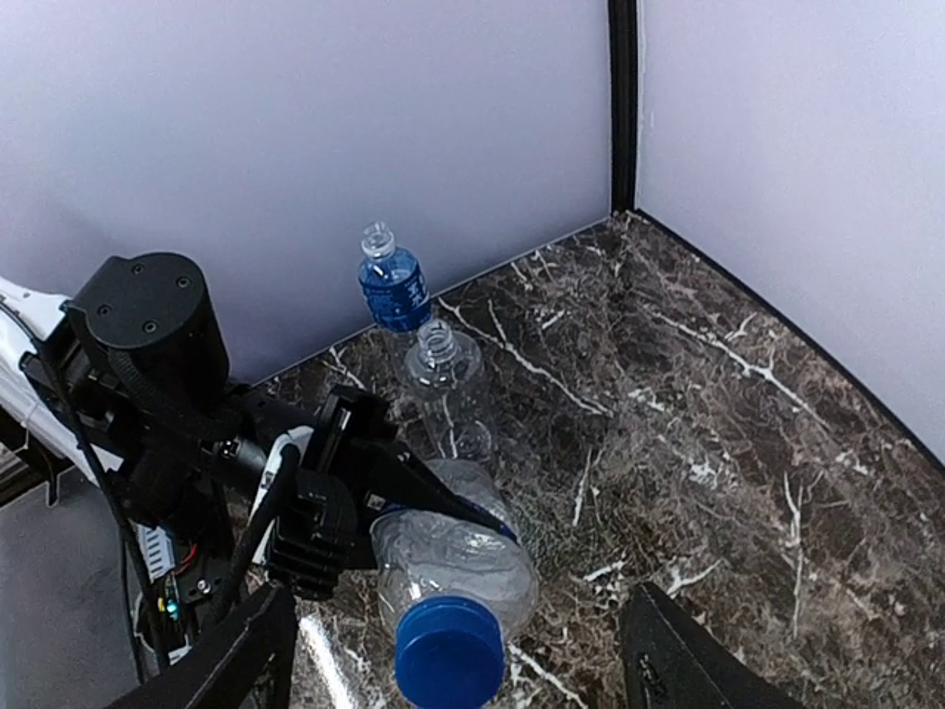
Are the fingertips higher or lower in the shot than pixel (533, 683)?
Higher
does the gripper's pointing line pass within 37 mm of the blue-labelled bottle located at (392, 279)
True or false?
False
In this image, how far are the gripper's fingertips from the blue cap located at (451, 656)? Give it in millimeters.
Around 42 mm
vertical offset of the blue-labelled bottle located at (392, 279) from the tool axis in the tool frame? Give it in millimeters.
Down 54 mm
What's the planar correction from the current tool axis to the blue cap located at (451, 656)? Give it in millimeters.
Left 2 mm, down 40 mm
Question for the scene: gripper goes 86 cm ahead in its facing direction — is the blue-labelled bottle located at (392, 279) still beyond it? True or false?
False
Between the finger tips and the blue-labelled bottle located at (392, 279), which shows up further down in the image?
The finger tips
